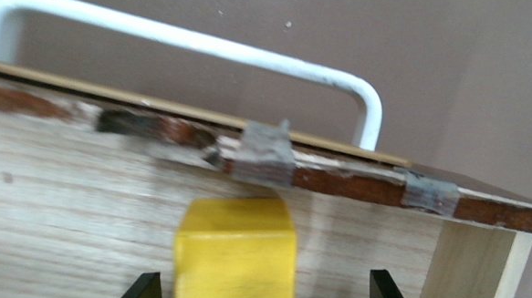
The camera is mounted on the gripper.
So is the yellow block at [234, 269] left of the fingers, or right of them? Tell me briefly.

With respect to the fingers, the yellow block at [234, 269] is located on the left.

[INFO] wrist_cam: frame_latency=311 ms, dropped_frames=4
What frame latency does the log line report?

The log line reports a frame latency of 311 ms.

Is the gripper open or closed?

The gripper is open.

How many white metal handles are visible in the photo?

One handle

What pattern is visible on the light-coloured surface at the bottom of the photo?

Wood grain

